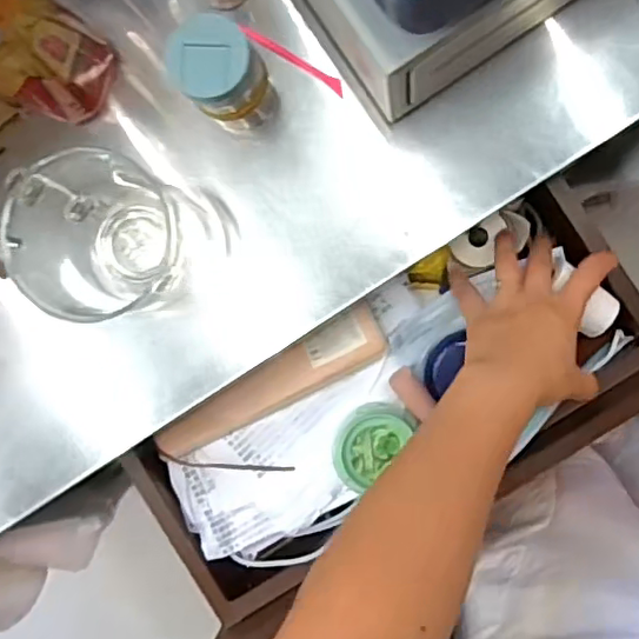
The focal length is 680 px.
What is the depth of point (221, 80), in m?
0.40
